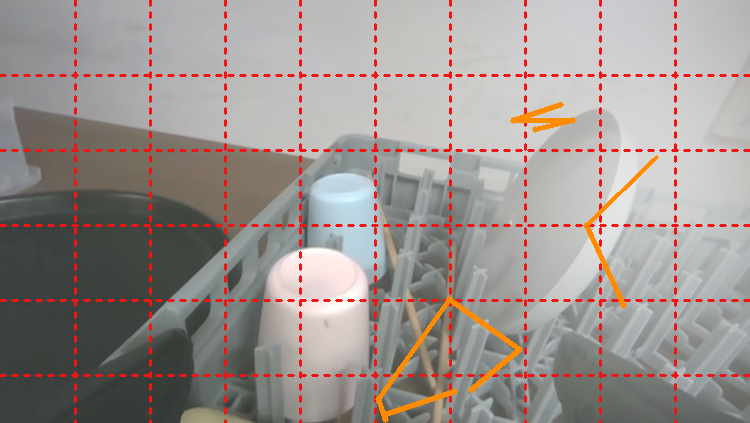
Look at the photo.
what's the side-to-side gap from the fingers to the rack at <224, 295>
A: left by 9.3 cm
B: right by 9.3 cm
A: left by 9.3 cm
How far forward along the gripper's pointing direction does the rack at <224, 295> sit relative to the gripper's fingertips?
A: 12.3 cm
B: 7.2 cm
A: 12.3 cm
